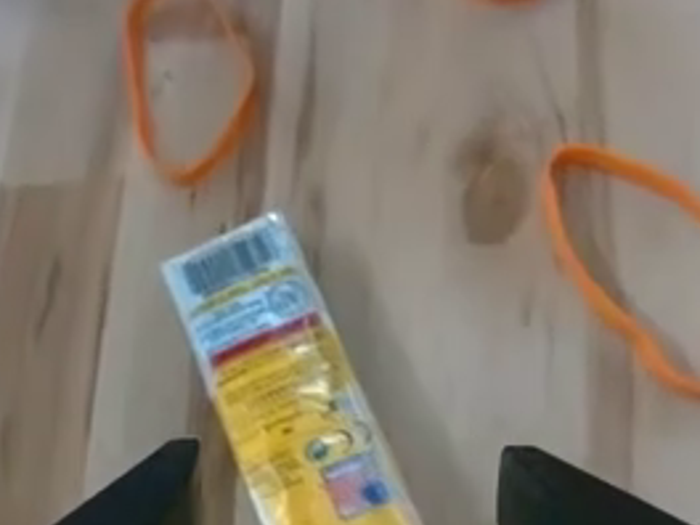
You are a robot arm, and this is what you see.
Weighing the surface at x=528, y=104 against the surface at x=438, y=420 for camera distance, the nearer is the surface at x=438, y=420.
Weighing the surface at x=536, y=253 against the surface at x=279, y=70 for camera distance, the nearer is the surface at x=536, y=253.
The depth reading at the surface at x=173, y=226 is 25.3 cm.
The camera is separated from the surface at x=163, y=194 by 25.8 cm.
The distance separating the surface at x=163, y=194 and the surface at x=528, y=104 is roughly 10.9 cm.
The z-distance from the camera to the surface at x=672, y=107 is 24.6 cm.
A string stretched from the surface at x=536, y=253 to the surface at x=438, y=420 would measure 5.2 cm.
